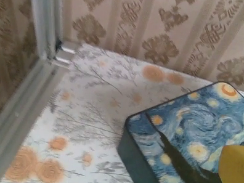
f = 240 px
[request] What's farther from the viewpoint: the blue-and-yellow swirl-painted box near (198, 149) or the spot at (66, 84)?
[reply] The spot at (66, 84).
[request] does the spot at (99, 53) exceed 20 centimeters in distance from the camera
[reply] Yes.
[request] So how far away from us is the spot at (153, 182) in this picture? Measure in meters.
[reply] The depth is 0.263 meters.
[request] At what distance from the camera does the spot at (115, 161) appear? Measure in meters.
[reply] 0.337 meters or so.
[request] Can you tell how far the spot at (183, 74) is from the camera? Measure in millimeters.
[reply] 459 millimeters from the camera.
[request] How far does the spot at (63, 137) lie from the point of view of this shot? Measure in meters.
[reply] It's 0.343 meters away.
